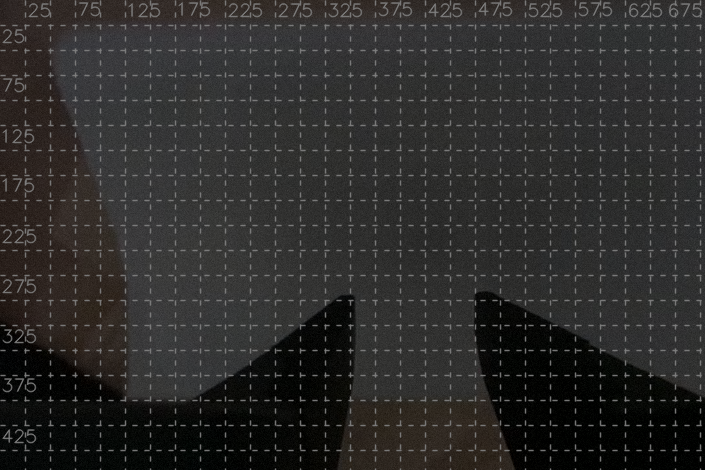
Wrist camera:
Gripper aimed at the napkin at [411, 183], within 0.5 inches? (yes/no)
No
